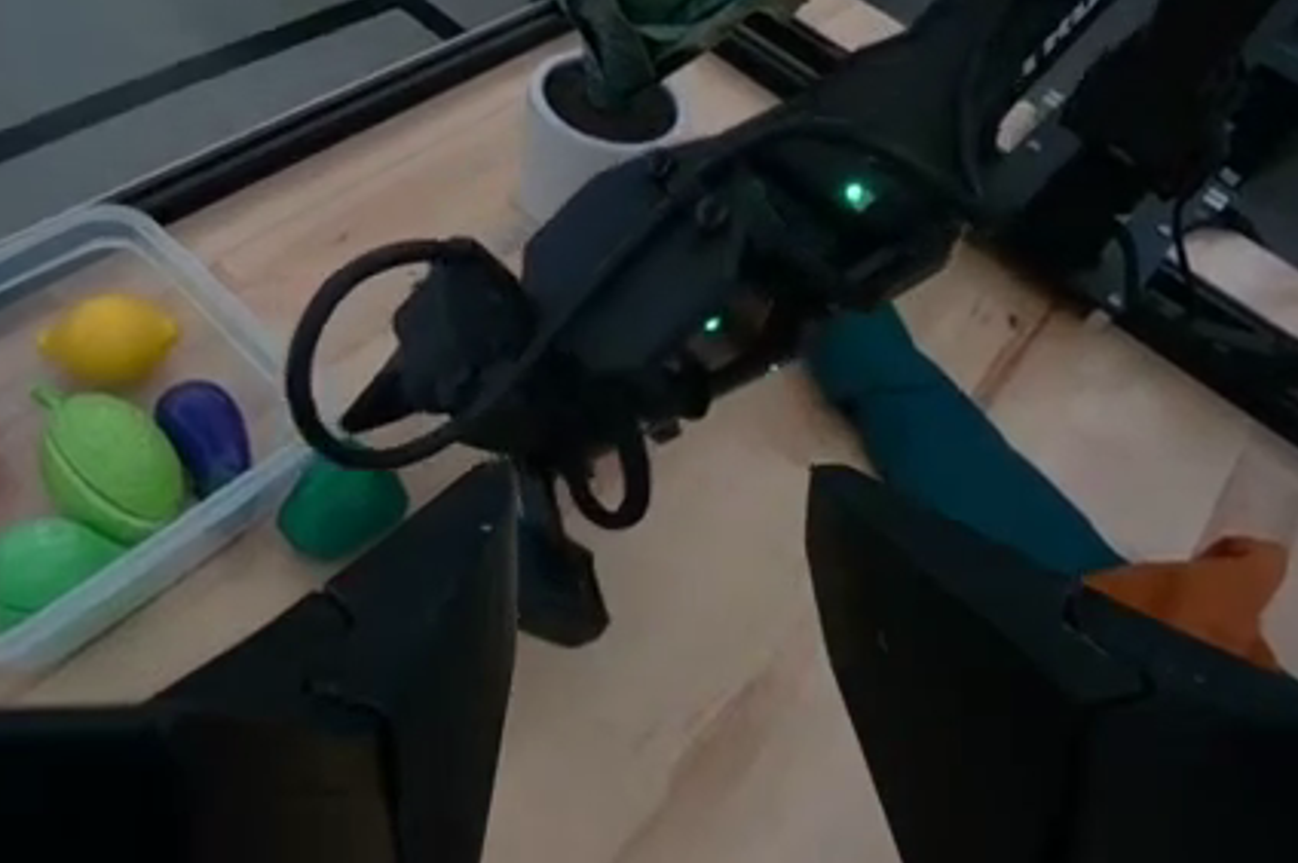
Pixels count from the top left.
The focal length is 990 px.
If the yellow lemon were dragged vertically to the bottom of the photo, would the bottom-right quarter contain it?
no
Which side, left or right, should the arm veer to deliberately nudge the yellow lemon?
left
